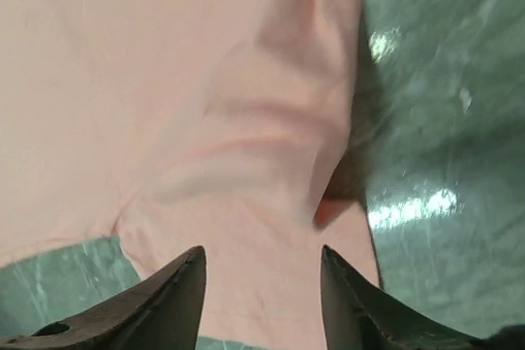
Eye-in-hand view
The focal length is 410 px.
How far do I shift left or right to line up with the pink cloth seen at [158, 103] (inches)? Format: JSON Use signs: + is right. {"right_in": -2.6}
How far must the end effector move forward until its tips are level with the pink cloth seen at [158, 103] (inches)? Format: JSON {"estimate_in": 4.8}
